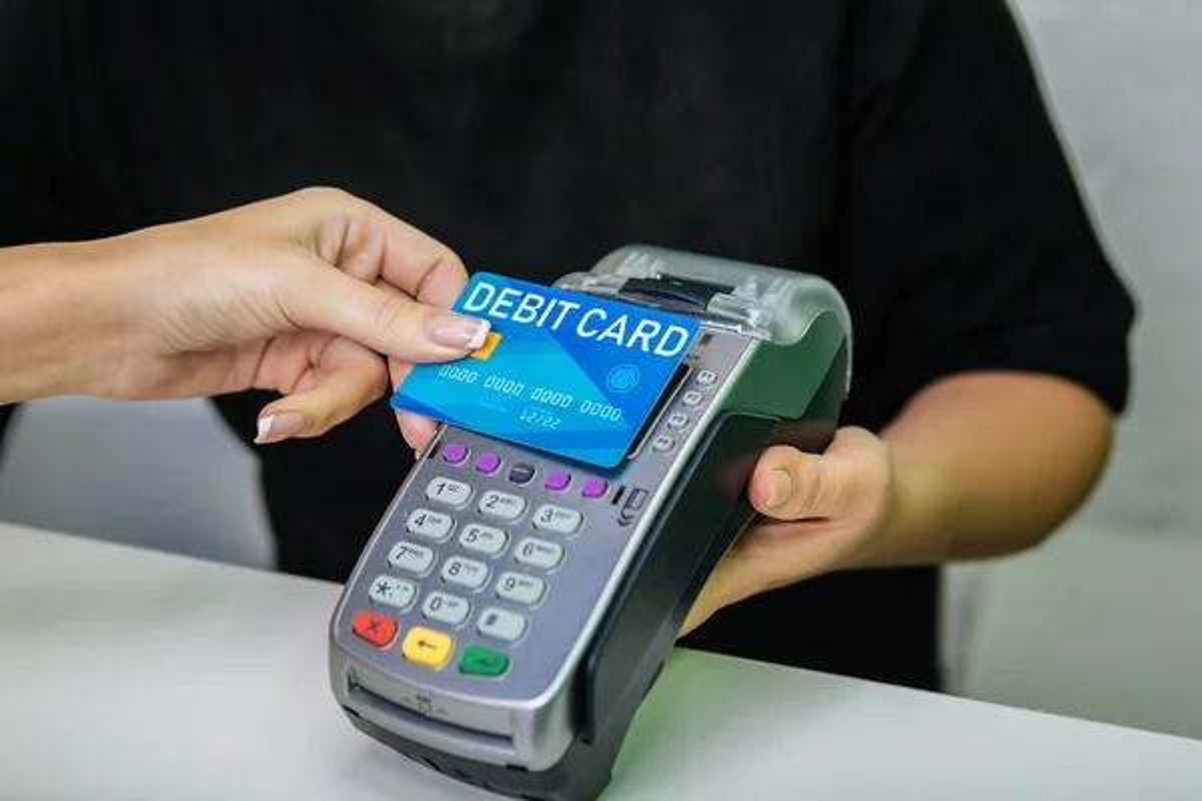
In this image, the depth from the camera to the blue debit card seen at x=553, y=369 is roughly 63 cm.
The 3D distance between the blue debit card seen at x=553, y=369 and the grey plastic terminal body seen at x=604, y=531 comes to 7 cm.
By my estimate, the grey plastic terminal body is 59 cm from the camera.
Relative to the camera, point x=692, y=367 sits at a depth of 62 cm.
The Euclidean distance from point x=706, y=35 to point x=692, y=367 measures 31 cm.
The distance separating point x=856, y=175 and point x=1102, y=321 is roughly 13 cm.
